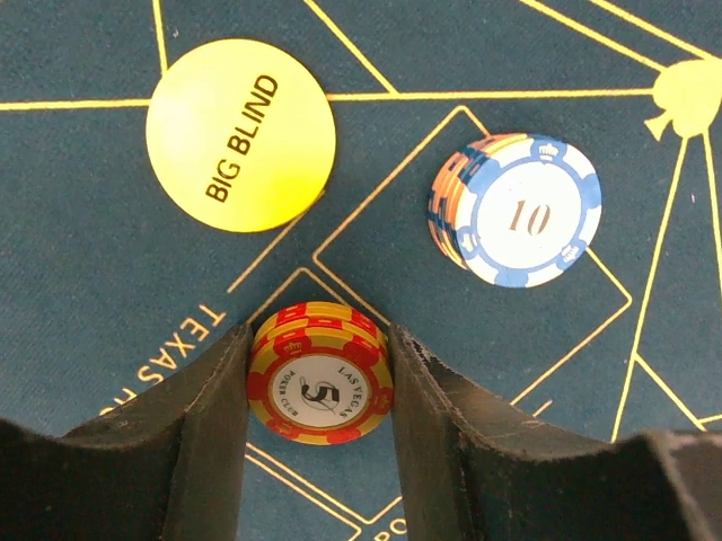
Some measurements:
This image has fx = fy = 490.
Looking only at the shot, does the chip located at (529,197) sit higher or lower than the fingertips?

The chip located at (529,197) is higher in the shot.

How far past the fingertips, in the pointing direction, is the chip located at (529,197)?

About 1.7 cm along the axis.

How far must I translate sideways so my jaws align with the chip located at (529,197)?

5.4 cm right, more or less.

